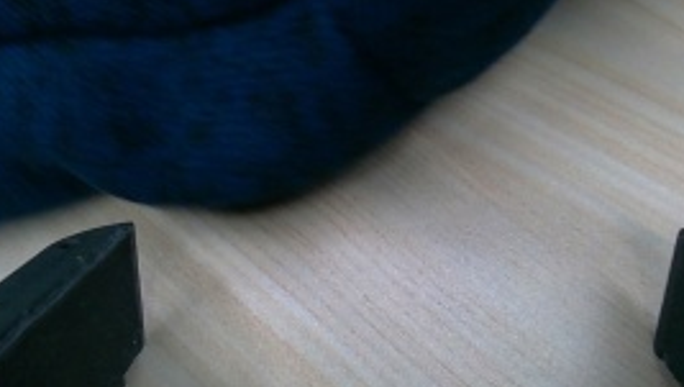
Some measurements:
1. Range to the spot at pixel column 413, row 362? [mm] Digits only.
100
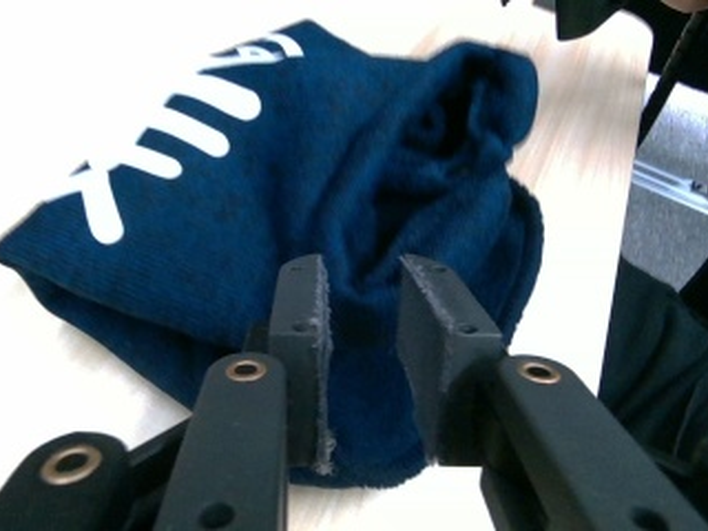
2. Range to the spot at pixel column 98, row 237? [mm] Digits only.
158
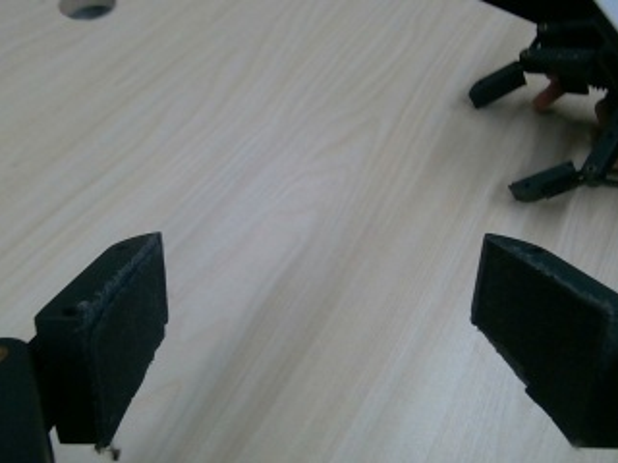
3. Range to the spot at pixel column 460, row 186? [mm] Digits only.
318
